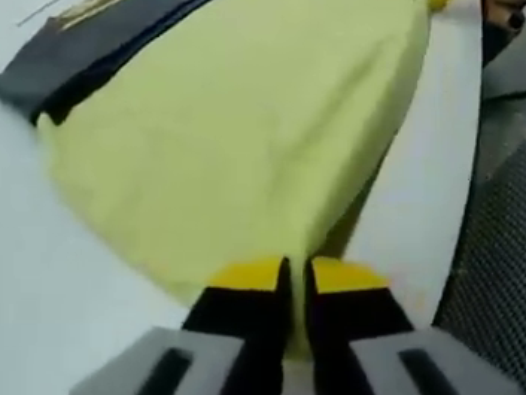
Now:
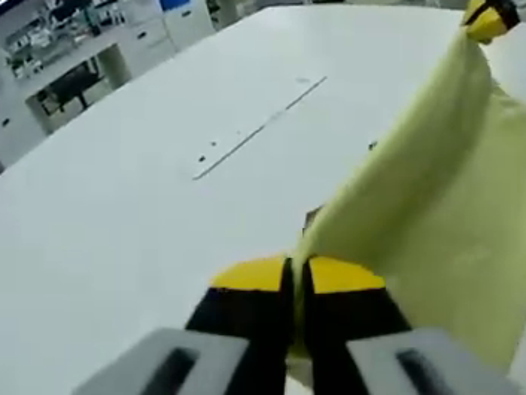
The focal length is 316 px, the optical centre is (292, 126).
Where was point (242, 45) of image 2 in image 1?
out of view
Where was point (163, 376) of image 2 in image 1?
on the gripper
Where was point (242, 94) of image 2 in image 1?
out of view
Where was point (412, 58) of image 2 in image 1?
out of view
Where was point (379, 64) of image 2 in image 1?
out of view
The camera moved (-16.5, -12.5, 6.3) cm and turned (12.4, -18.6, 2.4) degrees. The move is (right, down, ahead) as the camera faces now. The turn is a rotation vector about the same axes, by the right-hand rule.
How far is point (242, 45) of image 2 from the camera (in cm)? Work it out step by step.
Match in image 1: out of view, so can't triangulate
Depth by eye ≈ 85.8 cm
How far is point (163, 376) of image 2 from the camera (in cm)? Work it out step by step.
Match in image 1: it moves with the camera, so can't triangulate
Depth by eye ≈ 4.6 cm
